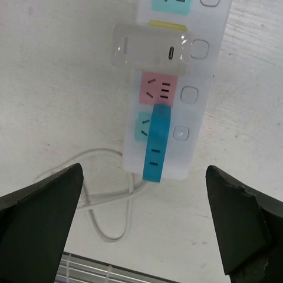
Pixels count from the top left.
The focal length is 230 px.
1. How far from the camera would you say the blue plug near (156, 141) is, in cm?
about 18.8 cm
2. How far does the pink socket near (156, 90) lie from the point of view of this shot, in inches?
about 8.9 in
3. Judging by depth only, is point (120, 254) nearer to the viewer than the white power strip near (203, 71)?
no
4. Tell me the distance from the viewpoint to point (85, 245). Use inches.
about 15.1 in
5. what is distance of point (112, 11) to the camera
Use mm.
about 229 mm
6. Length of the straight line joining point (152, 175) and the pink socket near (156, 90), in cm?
about 8.4 cm
